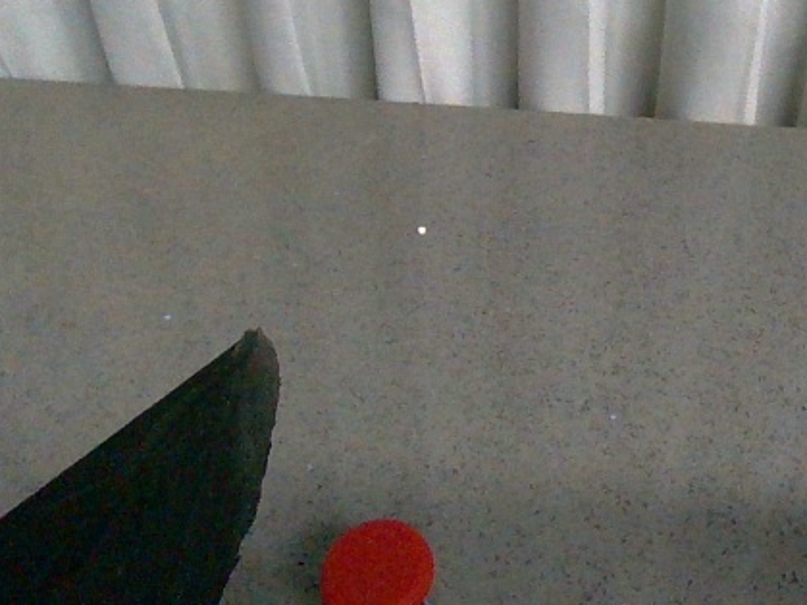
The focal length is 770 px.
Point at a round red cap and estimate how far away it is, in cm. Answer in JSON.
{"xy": [380, 575], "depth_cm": 25.2}
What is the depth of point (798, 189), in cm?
60.6
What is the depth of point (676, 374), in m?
0.428
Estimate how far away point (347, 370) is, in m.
0.428
